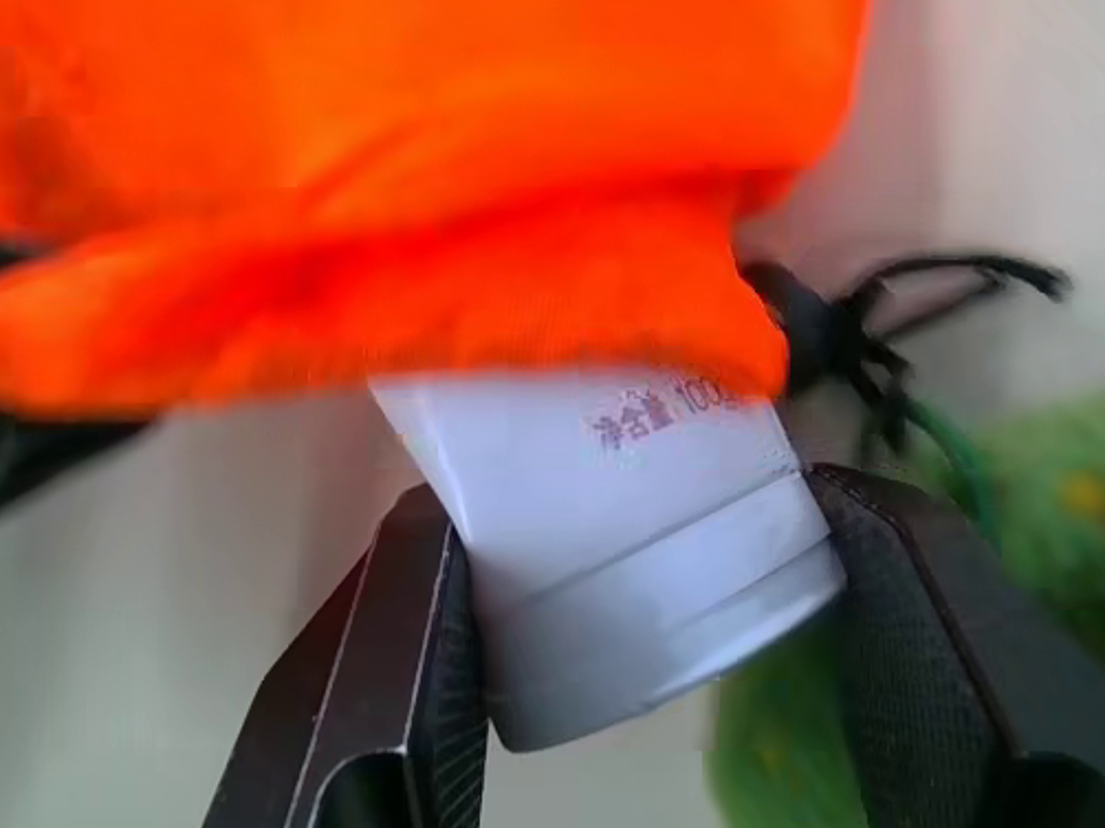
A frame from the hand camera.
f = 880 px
The physical width of the white tube located at 626,542 comes out to 33 millimeters.
Seen from the camera, the white tube located at 626,542 lies at a depth of 78 millimeters.
